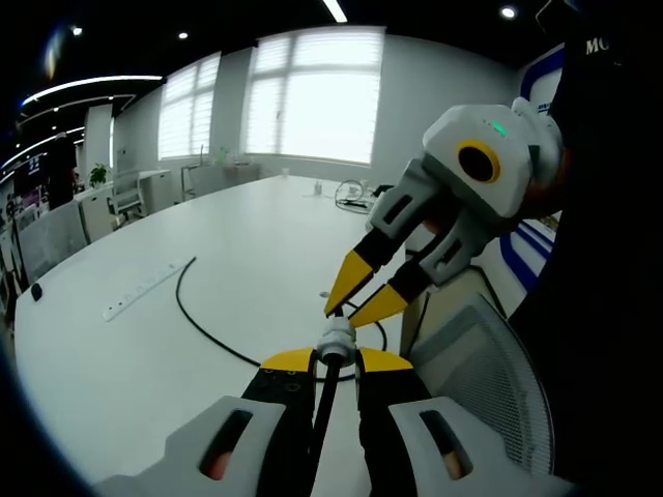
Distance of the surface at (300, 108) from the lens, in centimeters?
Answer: It's roughly 215.9 centimeters from the lens.
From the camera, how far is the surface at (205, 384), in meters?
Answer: That's 0.243 meters.
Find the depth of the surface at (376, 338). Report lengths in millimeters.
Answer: Estimated at 385 millimeters.
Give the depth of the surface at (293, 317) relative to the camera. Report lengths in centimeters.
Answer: I'd estimate 41.4 centimeters.
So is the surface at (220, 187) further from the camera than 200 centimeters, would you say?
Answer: No
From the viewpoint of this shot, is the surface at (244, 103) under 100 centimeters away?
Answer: No
